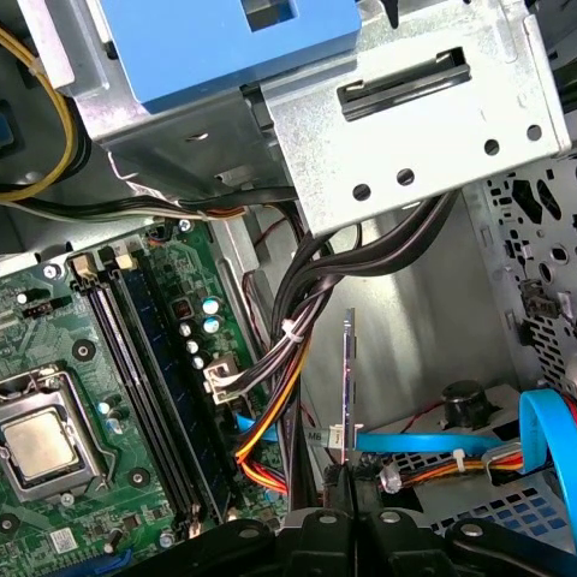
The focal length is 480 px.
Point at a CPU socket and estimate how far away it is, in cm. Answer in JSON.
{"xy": [51, 456], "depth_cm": 25.0}
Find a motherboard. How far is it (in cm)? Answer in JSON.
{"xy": [90, 462], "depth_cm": 25.3}
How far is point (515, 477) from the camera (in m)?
0.222
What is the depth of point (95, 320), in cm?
24.0
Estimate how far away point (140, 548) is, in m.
0.261
